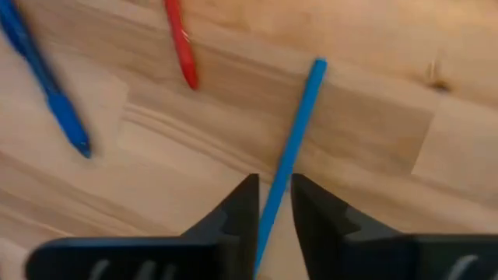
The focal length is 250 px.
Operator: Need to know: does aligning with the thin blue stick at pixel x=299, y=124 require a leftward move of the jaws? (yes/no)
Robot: no
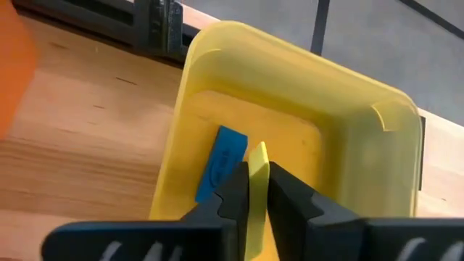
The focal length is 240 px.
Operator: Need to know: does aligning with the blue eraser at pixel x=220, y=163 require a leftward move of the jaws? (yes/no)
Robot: yes
